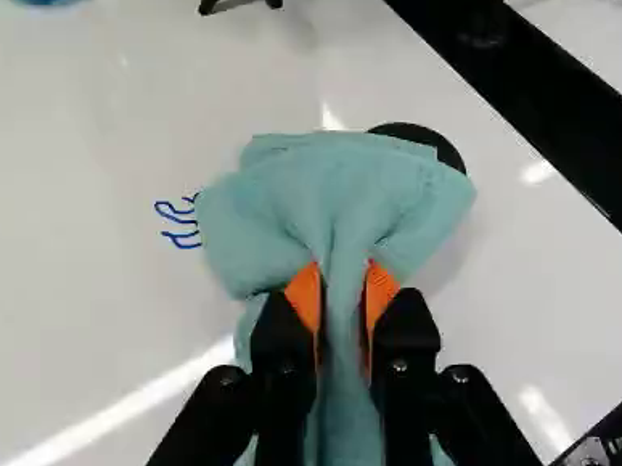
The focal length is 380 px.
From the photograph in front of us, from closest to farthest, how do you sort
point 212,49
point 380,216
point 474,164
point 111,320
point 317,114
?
point 380,216, point 111,320, point 474,164, point 317,114, point 212,49

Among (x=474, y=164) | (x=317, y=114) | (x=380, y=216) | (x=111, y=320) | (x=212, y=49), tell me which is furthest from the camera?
(x=212, y=49)

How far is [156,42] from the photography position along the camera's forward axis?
1.129ft

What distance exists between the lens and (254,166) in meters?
0.230

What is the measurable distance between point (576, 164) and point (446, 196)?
156mm

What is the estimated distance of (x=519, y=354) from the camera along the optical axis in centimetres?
22.2

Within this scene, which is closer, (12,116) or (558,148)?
(558,148)

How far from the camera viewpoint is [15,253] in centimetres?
27.2

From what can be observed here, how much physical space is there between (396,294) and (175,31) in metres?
0.324

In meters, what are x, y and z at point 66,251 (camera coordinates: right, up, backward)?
(-0.163, -0.012, -0.269)

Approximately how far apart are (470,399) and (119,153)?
0.944 ft

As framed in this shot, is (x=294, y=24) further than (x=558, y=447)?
Yes

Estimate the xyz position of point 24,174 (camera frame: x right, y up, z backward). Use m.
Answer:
(-0.211, 0.044, -0.296)

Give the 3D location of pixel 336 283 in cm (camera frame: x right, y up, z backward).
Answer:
(1.2, -2.2, -17.0)

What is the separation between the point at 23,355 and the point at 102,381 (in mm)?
53

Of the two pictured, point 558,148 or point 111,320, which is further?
point 558,148

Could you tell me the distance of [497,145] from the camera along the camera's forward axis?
27.9 cm

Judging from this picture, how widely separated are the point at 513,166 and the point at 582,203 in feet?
0.172

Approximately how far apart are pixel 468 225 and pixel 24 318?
11.43 inches

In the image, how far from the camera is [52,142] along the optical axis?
30.7 centimetres

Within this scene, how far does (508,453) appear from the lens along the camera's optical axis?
0.099 m

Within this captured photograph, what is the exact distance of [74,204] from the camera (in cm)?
28.4

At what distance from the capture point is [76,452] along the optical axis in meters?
0.221
